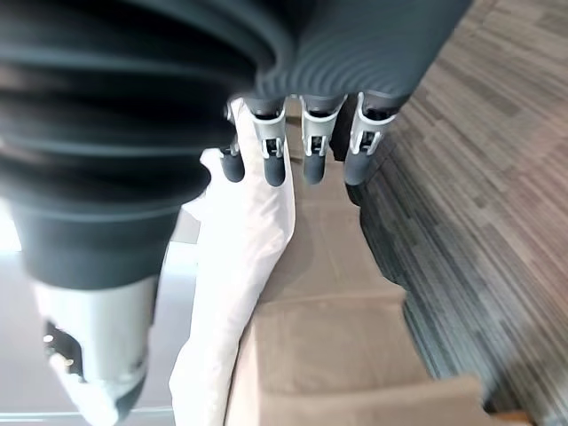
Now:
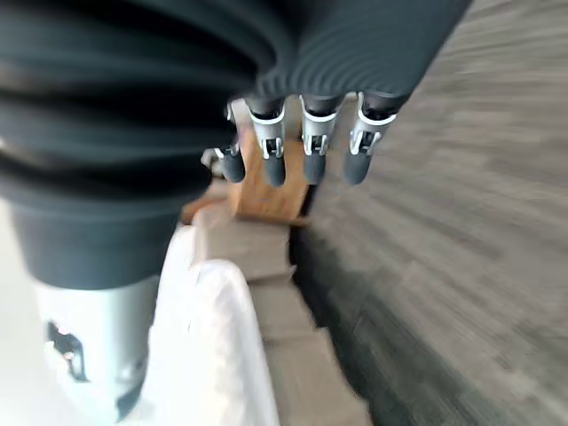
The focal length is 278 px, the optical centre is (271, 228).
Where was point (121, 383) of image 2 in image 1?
on the gripper
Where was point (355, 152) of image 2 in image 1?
on the gripper
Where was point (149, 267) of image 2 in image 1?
on the gripper
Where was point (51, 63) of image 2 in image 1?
on the gripper
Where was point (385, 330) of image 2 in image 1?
[381, 189]
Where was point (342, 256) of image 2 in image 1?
hidden
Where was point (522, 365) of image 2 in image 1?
[476, 206]
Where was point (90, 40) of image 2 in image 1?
on the gripper
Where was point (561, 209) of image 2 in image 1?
[561, 78]
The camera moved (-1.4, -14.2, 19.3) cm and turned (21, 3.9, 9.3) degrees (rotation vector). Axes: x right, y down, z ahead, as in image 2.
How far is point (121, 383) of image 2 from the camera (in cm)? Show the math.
Same point in image 1: it moves with the camera, so can't triangulate
Depth by eye ≈ 12.7 cm
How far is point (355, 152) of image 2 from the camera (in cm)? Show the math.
Same point in image 1: it moves with the camera, so can't triangulate
Depth by eye ≈ 15.0 cm
